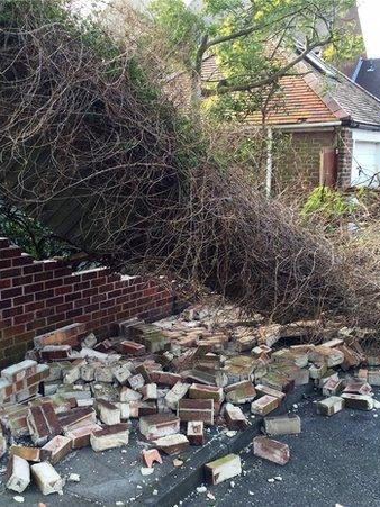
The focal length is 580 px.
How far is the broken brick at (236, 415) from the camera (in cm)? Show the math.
Edge pixels: (226, 403), (242, 427)
Real size ≈ 21.2 cm
Size in the image = √((242 − 226)² + (427 − 403)²) = 29 px
Distance = focal length × real size / size in the image = 580 × 21.2 / 29 = 424.0 cm
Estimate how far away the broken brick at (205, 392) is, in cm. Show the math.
Edge pixels: (188, 389), (224, 397)
Real size ≈ 28.1 cm
Size in the image = √((224 − 188)² + (397 − 389)²) = 37 px
Distance = focal length × real size / size in the image = 580 × 28.1 / 37 = 440.5 cm
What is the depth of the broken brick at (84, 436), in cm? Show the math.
Edge pixels: (68, 437), (101, 426)
Real size ≈ 23.0 cm
Size in the image = √((101 − 68)² + (437 − 426)²) = 35 px
Distance = focal length × real size / size in the image = 580 × 23.0 / 35 = 381.1 cm
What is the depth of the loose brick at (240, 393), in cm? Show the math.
Edge pixels: (224, 392), (256, 393)
Real size ≈ 25.5 cm
Size in the image = √((256 − 224)² + (393 − 392)²) = 32 px
Distance = focal length × real size / size in the image = 580 × 25.5 / 32 = 462.2 cm
